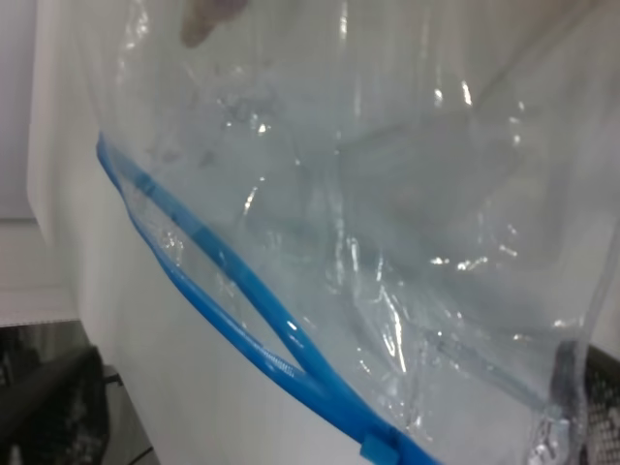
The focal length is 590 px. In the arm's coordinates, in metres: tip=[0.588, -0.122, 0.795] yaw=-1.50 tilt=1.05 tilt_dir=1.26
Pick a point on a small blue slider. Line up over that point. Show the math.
Small blue slider: at (378, 450)
Spot straight below the gripper: (529, 339)
Offset right in the image ~ -0.013 m
Offset up in the image ~ -0.025 m
Image right, in the arm's axes = (cos(yaw), sin(yaw)) = (cos(-1.50), sin(-1.50)) = (0.071, -0.997)
Image up, in the arm's axes = (-sin(yaw), cos(yaw)) = (0.997, 0.071)
Move = offset right * image right + offset up * image up = -0.013 * (0.071, -0.997) + (-0.025) * (0.997, 0.071) = (-0.026, 0.011) m
Target = tip + move = (0.588, -0.122) + (-0.026, 0.011) = (0.562, -0.111) m
Distance to move = sqrt((-0.026)**2 + 0.011**2) = 0.028 m
Lined up before moving (within 0.02 m)? 0.028 >= 0.02, so no
